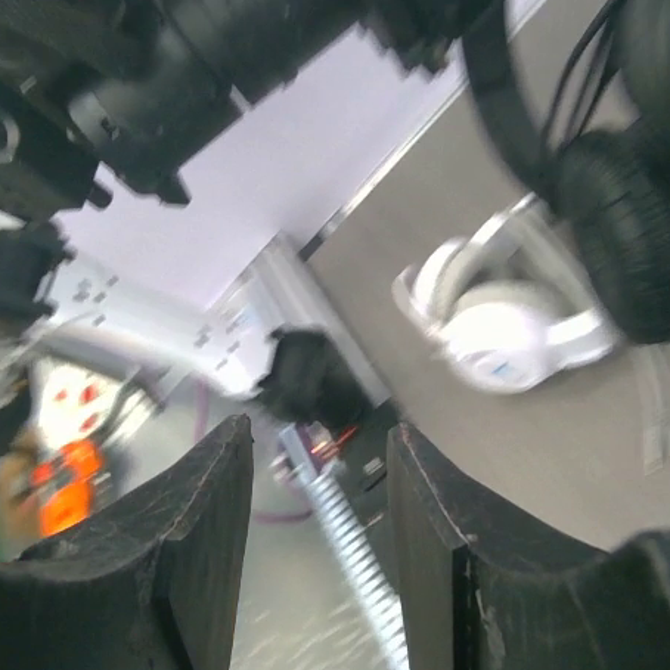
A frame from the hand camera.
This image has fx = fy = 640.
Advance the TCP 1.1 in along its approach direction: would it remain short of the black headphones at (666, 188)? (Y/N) Y.
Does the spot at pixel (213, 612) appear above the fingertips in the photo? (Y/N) N.
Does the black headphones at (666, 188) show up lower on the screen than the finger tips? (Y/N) N.
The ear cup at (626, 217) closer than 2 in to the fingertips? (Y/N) N.
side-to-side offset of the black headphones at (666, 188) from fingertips 91 mm to the right.
